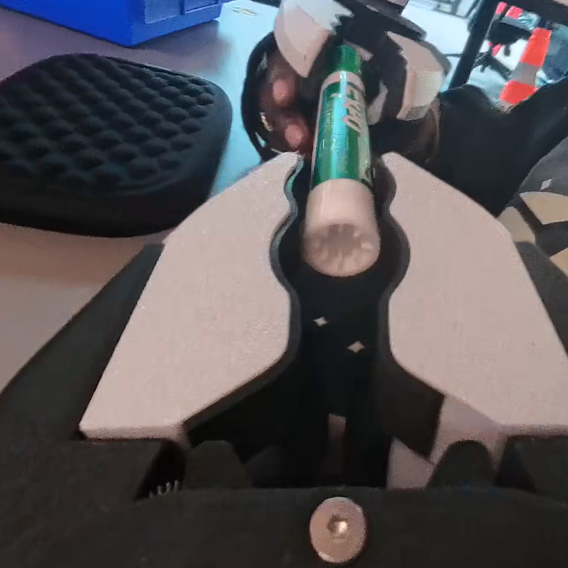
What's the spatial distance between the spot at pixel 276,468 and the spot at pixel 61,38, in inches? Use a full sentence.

The direct distance between the spot at pixel 276,468 and the spot at pixel 61,38 works out to 15 in.

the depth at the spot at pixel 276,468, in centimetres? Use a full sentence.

The spot at pixel 276,468 lies at roughly 16 cm from the camera.

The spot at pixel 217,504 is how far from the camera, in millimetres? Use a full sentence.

The spot at pixel 217,504 is at a depth of 58 mm.

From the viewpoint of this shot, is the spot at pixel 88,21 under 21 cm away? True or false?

False.

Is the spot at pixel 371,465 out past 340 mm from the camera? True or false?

False.

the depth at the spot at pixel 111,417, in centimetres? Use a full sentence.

Along the camera's viewing axis, the spot at pixel 111,417 is 7 cm out.

